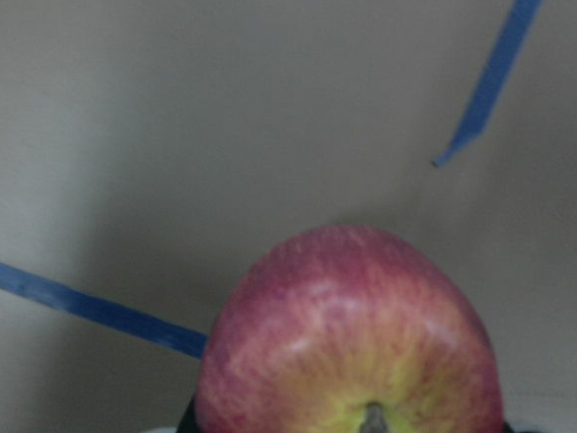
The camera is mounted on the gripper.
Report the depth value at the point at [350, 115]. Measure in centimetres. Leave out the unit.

17.6

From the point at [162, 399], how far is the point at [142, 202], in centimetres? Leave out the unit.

8.0

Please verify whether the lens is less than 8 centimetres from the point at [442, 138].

no

